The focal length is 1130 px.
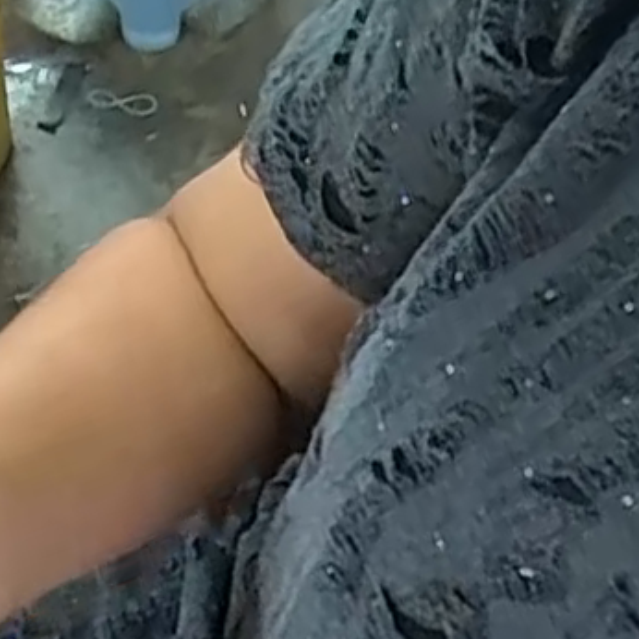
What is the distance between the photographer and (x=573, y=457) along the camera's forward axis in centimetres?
23.2

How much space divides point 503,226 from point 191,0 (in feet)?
4.451

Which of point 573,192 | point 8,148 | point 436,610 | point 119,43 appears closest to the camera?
point 573,192

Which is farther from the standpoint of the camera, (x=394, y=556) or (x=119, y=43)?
(x=119, y=43)

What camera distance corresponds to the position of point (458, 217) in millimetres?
267

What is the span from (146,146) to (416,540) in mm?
1203

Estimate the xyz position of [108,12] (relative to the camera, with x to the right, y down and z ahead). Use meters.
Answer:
(-0.288, -0.420, 1.492)

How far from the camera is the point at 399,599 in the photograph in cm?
25.8

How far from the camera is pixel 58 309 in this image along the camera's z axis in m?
0.346

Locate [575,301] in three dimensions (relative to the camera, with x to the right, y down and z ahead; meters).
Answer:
(0.051, -0.004, 0.233)

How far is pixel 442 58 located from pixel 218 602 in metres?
0.272

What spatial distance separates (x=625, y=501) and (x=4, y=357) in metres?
0.173

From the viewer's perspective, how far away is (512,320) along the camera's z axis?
0.785 feet

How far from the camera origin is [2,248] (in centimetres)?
126.8

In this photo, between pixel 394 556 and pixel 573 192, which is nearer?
pixel 573 192

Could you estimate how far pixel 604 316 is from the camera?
22.7cm

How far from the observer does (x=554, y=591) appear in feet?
0.771

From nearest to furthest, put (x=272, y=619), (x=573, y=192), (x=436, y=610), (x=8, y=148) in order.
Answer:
1. (x=573, y=192)
2. (x=436, y=610)
3. (x=272, y=619)
4. (x=8, y=148)

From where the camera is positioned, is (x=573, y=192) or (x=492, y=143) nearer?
(x=573, y=192)

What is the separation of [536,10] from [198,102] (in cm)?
125.2

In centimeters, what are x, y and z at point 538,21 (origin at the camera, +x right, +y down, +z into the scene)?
(4.5, -6.2, 23.3)

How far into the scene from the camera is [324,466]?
0.929 ft
